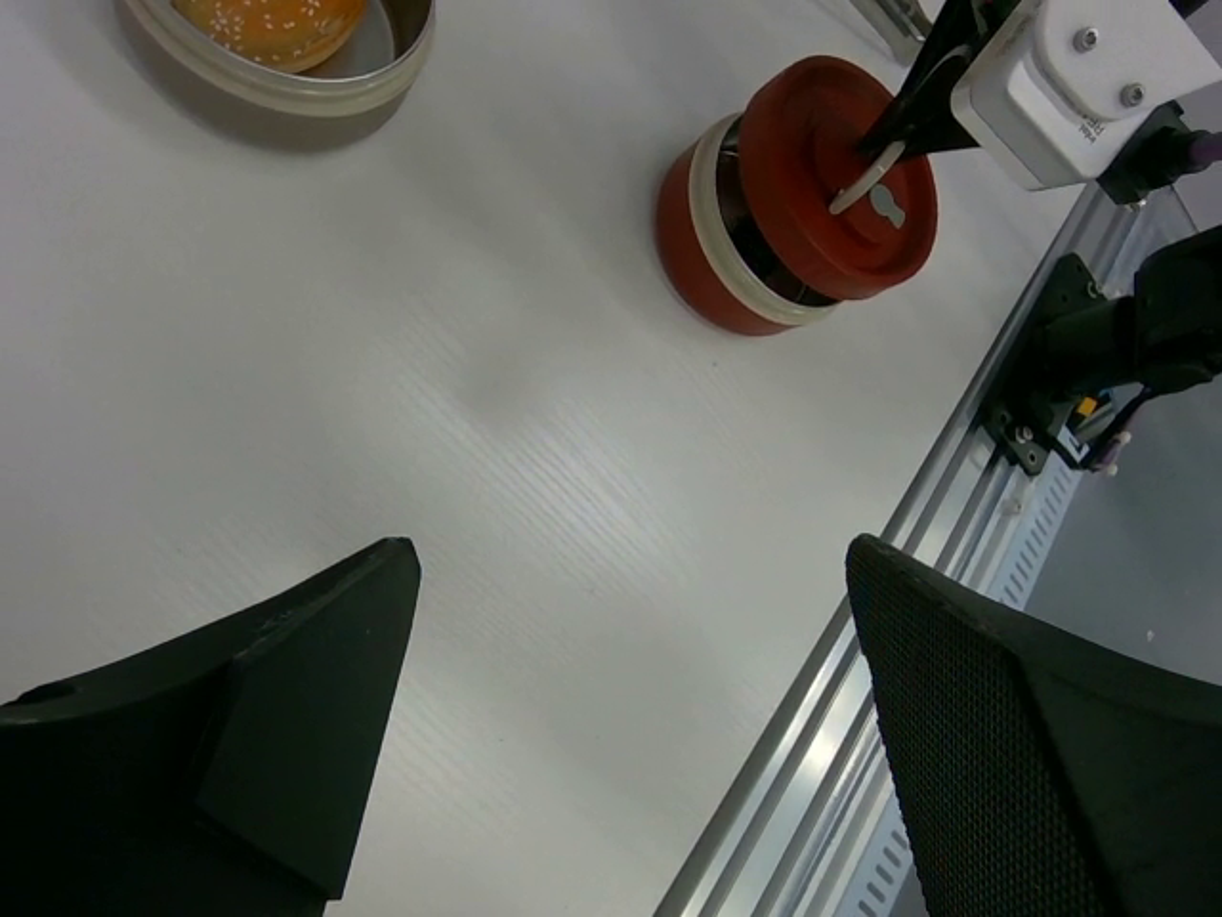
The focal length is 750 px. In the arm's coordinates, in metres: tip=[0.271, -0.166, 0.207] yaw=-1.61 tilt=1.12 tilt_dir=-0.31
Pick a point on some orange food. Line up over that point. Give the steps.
Orange food: pixel (291, 37)
Where the gripper would land: (411, 577)
Error right in the picture ≈ -0.067 m
Error up in the picture ≈ 0.201 m
Picture right, in the arm's axes = (cos(yaw), sin(yaw)) = (cos(-1.61), sin(-1.61)) = (-0.039, -0.999)
Picture up, in the arm's axes = (-sin(yaw), cos(yaw)) = (0.999, -0.039)
Move = error right × picture right + error up × picture up = -0.067 × (-0.039, -0.999) + 0.201 × (0.999, -0.039) = (0.203, 0.059) m
Target = tip + move = (0.271, -0.166) + (0.203, 0.059) = (0.474, -0.107) m
Distance to move = √(0.203² + 0.059²) = 0.211 m
Lined up before the move (within 0.02 m)? 0.211 ≥ 0.02, so no
